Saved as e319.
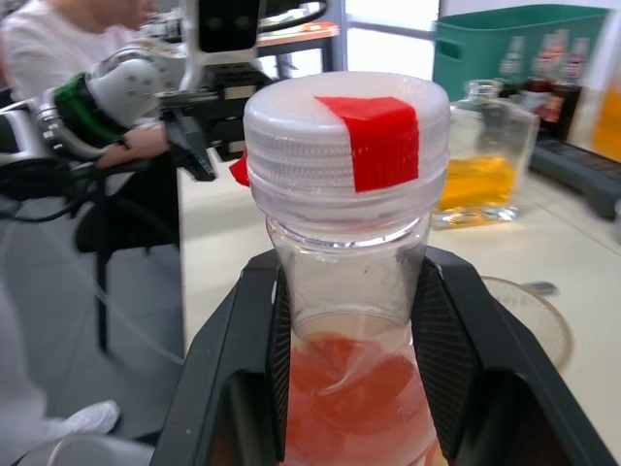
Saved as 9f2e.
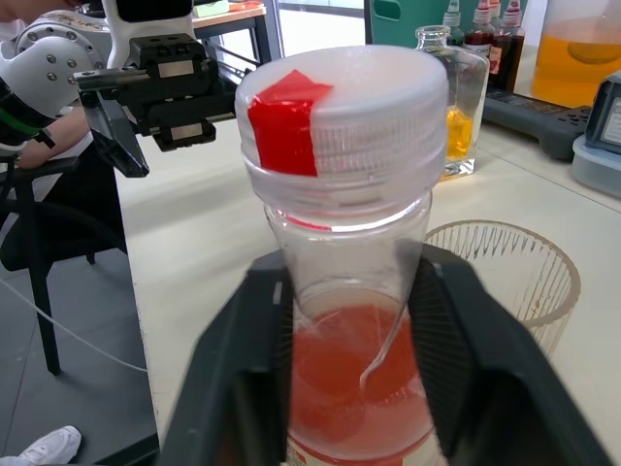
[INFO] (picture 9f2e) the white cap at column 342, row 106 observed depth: 6 cm
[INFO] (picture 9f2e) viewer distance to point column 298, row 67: 7 cm
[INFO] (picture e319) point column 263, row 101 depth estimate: 7 cm
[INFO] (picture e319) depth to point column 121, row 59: 31 cm
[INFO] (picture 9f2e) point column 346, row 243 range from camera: 7 cm
